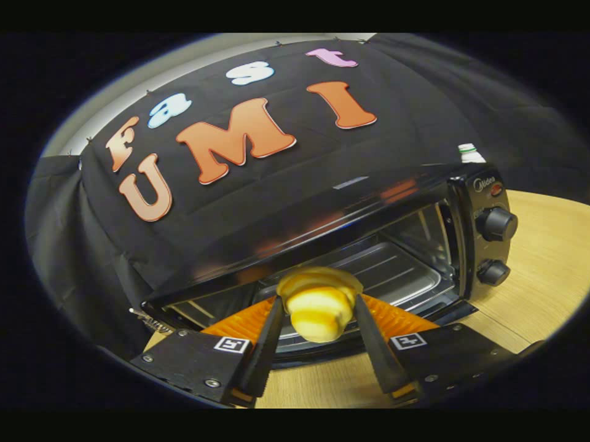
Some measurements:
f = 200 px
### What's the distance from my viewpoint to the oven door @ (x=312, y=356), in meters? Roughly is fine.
0.17 m.

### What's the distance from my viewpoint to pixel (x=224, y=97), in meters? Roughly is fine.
0.51 m.

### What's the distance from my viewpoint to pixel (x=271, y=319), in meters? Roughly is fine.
0.11 m.

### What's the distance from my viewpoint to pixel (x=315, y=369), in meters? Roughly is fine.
0.16 m.

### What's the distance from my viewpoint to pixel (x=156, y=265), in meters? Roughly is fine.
0.71 m.

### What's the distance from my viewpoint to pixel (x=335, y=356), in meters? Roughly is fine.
0.17 m.

